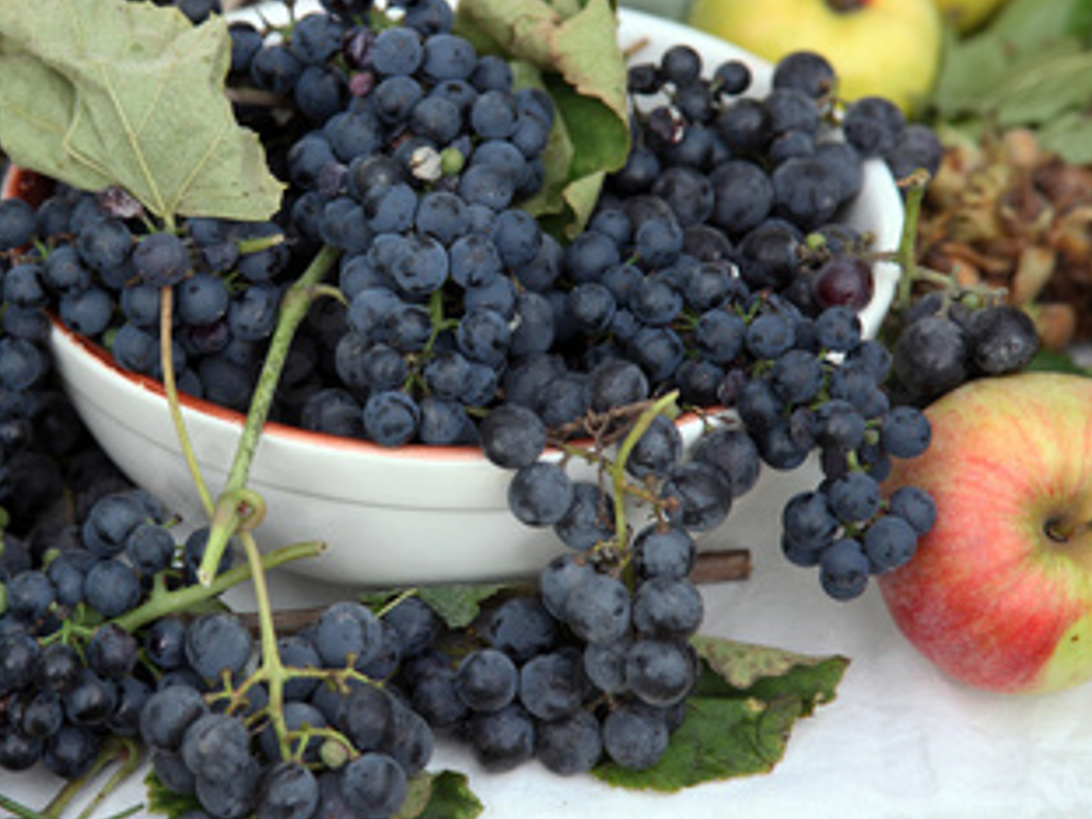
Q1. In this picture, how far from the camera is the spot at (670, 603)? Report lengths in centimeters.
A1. 53.6 cm

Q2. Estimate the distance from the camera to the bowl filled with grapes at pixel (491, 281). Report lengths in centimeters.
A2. 54.9 cm

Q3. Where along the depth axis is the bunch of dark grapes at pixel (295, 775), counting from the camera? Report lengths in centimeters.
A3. 51.8 cm

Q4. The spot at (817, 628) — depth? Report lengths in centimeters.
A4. 62.2 cm

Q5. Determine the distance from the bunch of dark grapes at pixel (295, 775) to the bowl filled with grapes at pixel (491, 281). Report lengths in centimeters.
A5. 12.3 cm

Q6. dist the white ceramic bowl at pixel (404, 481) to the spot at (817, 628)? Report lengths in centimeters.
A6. 13.5 cm

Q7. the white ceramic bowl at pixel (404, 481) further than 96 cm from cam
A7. no

